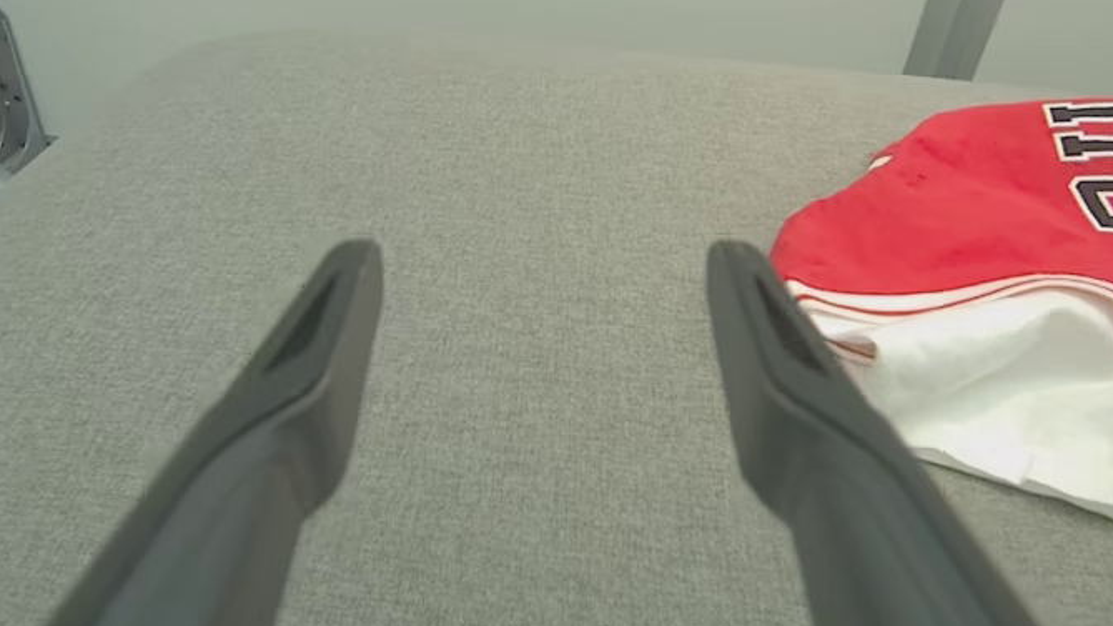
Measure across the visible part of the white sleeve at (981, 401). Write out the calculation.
Actual size ≈ 6.1 cm
Edge pixels: (960, 469), (1018, 286)
Size in the image = sqrt((1018 - 960)^2 + (469 - 286)^2) = 192 px
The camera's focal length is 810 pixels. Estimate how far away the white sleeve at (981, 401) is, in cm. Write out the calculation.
Depth = focal length * actual size / size in the image = 810 * 6.1 / 192 = 25.7 cm
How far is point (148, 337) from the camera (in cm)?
28.9
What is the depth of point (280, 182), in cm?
36.9
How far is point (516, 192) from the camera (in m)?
0.366
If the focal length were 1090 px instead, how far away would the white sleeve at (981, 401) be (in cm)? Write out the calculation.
Depth = focal length * actual size / size in the image = 1090 * 6.1 / 192 = 34.6 cm
